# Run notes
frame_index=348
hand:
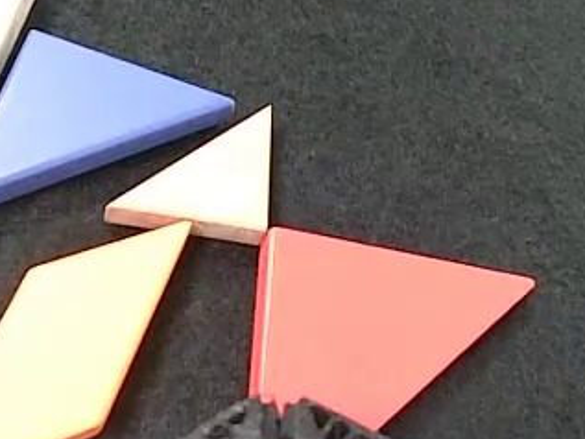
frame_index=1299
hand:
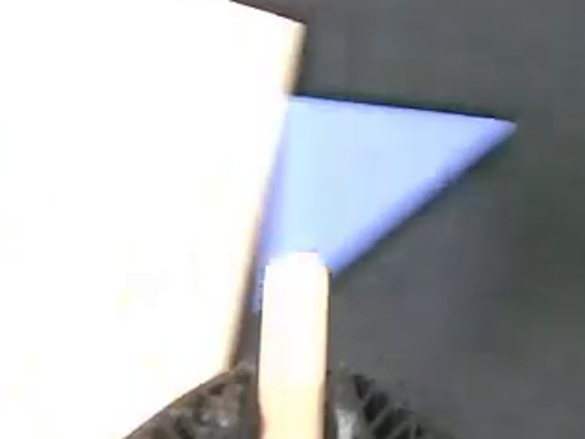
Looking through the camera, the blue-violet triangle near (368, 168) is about 18 centimetres away.
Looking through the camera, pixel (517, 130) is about 18 centimetres away.
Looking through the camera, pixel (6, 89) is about 18 centimetres away.
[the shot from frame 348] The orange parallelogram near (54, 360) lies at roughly 16 centimetres from the camera.
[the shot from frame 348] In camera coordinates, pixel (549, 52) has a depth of 24 centimetres.
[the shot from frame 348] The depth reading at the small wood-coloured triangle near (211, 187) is 19 centimetres.
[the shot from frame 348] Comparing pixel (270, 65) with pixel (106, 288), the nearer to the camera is pixel (106, 288).
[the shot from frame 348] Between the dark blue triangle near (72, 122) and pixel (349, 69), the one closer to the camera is the dark blue triangle near (72, 122).
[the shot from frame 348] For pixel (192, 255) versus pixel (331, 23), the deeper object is pixel (331, 23).
